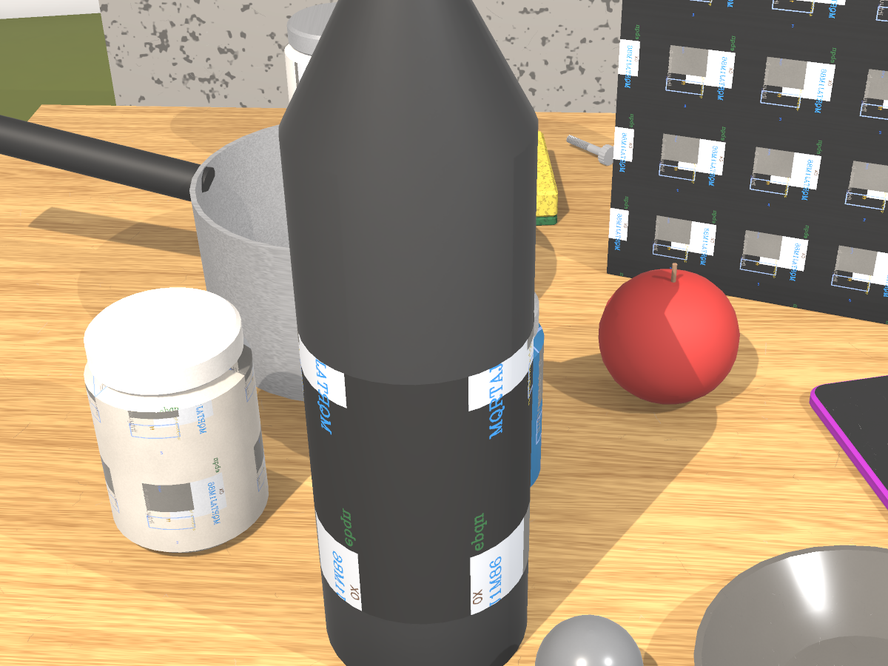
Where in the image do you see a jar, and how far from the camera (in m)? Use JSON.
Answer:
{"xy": [176, 419], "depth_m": 0.552}

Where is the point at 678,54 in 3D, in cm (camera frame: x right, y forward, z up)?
(12.9, 71.3, 15.4)

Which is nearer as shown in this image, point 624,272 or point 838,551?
point 838,551

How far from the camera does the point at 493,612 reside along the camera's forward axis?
51.7 cm

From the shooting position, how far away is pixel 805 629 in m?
0.544

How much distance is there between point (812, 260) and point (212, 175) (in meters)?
0.348

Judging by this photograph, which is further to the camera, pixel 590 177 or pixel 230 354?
pixel 590 177

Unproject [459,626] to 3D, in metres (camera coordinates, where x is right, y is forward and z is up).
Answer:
(0.006, 0.511, -0.116)

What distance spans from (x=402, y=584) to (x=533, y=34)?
79.3 cm

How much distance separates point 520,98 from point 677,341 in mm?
254

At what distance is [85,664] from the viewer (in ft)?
1.788

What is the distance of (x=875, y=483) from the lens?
0.624m

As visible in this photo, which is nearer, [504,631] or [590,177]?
[504,631]

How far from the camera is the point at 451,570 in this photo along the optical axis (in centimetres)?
49.3

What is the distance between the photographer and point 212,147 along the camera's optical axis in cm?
97.2

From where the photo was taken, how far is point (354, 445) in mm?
465

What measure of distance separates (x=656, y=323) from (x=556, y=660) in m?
0.213

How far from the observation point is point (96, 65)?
2904mm
